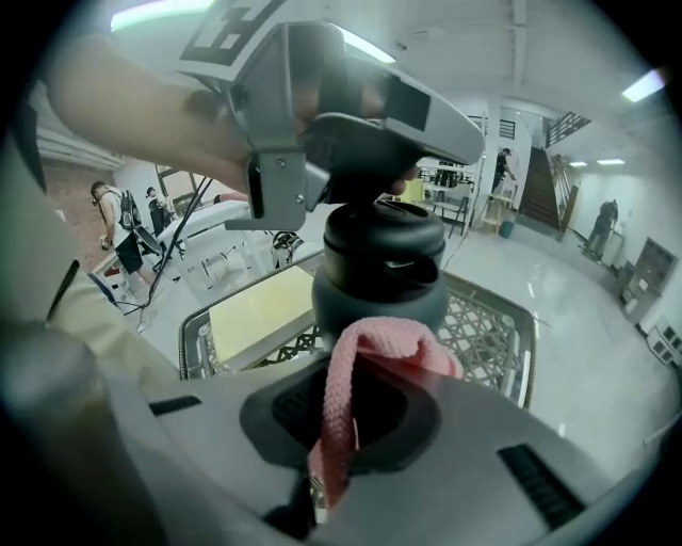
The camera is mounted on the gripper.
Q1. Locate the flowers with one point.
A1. not visible

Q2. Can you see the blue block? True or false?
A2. false

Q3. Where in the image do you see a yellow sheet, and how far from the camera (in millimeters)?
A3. [261, 309], 268 mm

